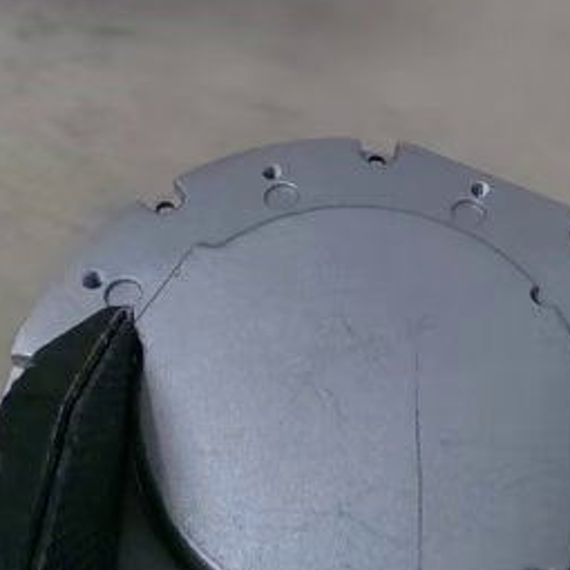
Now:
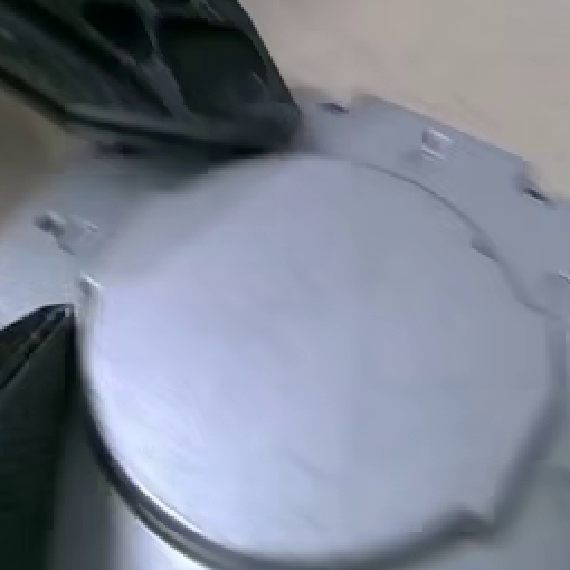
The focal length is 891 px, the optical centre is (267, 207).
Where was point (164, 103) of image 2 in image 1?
moved
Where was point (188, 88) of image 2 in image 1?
moved
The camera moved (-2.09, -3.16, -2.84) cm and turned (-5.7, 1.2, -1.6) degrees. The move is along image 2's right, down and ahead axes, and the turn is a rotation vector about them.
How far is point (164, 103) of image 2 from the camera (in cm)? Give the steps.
Match in image 1: it moved, so can't triangulate
Estimated depth ≈ 11.5 cm
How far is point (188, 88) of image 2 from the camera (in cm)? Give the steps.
Match in image 1: it moved, so can't triangulate
Estimated depth ≈ 11.7 cm
